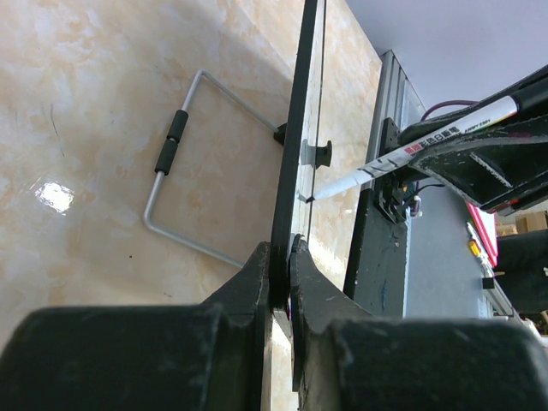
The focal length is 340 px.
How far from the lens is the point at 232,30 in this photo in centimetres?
33.9

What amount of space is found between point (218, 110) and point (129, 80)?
0.08 meters

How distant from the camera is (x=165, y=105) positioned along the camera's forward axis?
259 mm

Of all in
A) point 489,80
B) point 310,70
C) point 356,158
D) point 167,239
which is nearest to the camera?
point 310,70

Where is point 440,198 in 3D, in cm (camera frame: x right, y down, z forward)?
(34.8, -1.7, 71.3)

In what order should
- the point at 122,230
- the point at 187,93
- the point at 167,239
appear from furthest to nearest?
1. the point at 187,93
2. the point at 167,239
3. the point at 122,230

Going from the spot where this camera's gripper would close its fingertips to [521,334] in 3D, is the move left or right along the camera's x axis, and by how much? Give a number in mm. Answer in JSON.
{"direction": "right", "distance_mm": 23}

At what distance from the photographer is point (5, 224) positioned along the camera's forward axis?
0.558 feet

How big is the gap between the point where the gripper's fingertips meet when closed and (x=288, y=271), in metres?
0.04

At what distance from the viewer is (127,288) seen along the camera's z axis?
0.21 metres

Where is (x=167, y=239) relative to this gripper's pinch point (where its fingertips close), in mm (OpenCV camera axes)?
(-79, 4, 85)

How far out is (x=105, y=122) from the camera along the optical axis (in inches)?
8.69

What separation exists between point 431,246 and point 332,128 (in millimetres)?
317

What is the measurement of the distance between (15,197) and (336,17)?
53.1cm

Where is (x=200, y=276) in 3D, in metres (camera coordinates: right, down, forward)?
(-0.057, 0.052, 0.247)

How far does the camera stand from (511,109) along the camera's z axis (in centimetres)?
17.7

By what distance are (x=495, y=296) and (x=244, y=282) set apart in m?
0.91

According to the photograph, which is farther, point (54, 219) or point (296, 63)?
point (54, 219)

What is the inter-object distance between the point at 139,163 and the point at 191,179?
0.04 metres

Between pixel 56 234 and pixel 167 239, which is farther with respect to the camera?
pixel 167 239

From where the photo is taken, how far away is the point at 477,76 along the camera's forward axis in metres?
0.71

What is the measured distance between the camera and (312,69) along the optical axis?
0.13 metres

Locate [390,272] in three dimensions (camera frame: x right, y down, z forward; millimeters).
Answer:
(157, 93, 465)

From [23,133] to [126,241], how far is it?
83mm

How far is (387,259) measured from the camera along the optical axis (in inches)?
18.35

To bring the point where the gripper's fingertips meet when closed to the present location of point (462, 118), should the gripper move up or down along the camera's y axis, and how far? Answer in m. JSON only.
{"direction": "up", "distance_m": 0.068}
